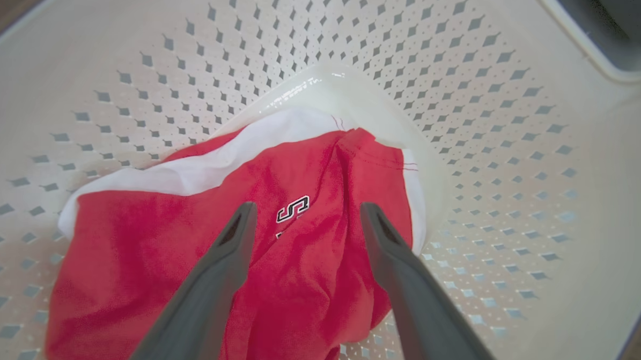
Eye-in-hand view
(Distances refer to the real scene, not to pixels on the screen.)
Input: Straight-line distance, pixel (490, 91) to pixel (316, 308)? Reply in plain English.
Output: Pixel (490, 91) and pixel (316, 308) are 7.0 inches apart.
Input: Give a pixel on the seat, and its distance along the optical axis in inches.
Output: I can't see the seat here.
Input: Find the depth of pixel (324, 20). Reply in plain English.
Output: From where the picture was taken, pixel (324, 20) is about 7.0 inches away.
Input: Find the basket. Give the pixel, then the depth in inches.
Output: (347, 40), 7.9 inches
